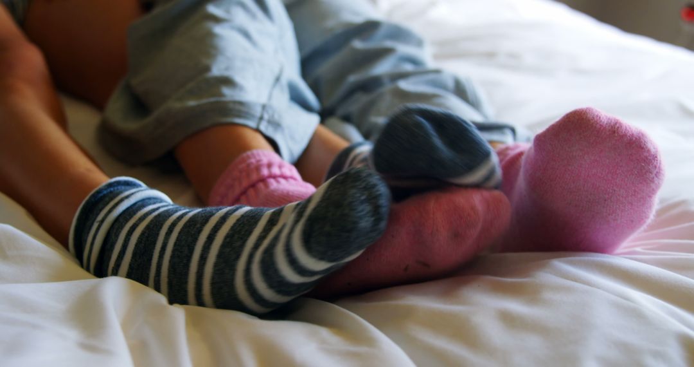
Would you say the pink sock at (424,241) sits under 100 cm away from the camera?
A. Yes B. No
A
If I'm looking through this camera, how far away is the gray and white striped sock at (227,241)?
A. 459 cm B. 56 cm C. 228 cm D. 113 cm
B
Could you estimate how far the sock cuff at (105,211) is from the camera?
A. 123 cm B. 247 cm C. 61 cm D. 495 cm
C
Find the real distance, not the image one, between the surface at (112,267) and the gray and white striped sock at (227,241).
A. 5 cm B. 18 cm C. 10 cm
C
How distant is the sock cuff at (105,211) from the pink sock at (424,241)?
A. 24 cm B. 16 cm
A
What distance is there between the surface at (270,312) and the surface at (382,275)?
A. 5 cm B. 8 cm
B
